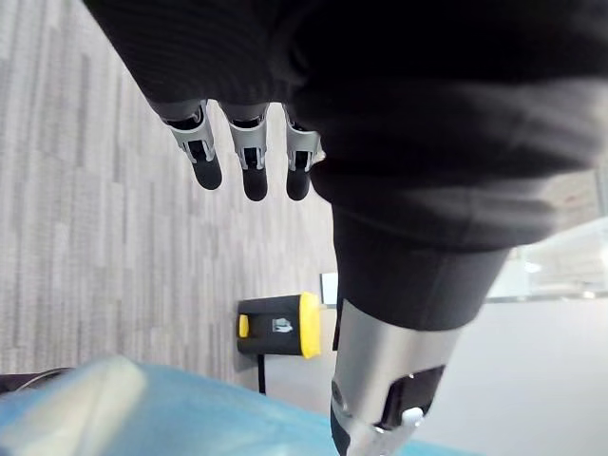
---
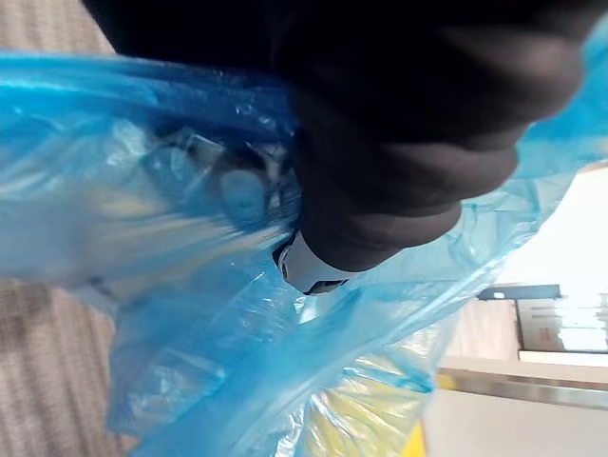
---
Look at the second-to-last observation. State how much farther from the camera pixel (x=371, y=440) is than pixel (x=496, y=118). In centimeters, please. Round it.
4

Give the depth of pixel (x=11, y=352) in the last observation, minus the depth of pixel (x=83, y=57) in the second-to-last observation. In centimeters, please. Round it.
-32

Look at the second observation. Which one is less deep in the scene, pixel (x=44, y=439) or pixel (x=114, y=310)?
pixel (x=114, y=310)

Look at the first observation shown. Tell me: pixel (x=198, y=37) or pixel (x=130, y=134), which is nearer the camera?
pixel (x=198, y=37)

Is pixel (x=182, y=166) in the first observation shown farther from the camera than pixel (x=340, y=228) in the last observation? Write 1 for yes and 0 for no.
1

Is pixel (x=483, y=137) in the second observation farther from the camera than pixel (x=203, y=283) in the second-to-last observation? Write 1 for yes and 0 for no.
0

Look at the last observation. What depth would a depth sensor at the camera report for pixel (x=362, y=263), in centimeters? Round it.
10

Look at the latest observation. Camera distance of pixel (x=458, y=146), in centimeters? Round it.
6

